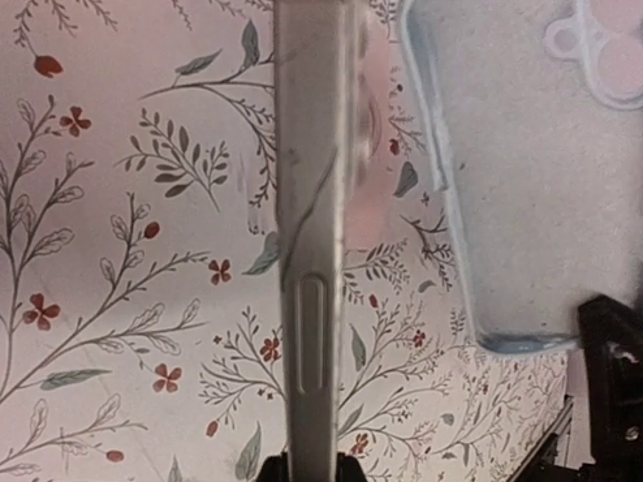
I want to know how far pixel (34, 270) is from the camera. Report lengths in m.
0.14 m
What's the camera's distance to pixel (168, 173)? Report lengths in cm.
18 cm
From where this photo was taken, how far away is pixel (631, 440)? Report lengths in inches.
6 in
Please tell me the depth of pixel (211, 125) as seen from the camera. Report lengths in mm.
198 mm
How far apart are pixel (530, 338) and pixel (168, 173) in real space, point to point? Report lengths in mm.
169 mm
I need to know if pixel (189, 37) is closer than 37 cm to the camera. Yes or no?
yes
